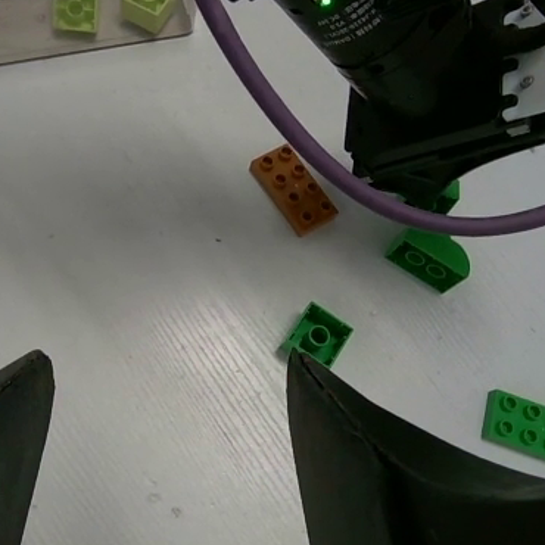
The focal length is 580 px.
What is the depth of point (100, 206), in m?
0.391
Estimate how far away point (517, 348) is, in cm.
38.7
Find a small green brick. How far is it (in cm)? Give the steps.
Location: (318, 333)
Opposite edges: (297, 325), (339, 352)
Apparent size = √((339 - 297)² + (352 - 325)²) = 50 px
Physical size ≈ 3.1 cm
Depth = focal length × physical size / apparent size = 580 × 3.1 / 50 = 36.0 cm
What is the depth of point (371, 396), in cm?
36.7
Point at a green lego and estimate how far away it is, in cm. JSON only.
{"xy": [525, 426], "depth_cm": 36.1}
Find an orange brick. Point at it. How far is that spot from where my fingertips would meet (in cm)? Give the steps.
Where the fingertips would meet: pixel (168, 366), depth ≈ 14.9 cm
Orange brick: pixel (279, 171), depth ≈ 40.4 cm
Ahead = object depth - fingertip depth = 40.4 - 14.9 = 25.5 cm
Right of the fingertips ≈ 6.6 cm
Down from the fingertips ≈ -10.8 cm
Total distance = √(ahead² + right² + down²) = √(25.5² + 6.6² + (-10.8)²) = 28.5 cm
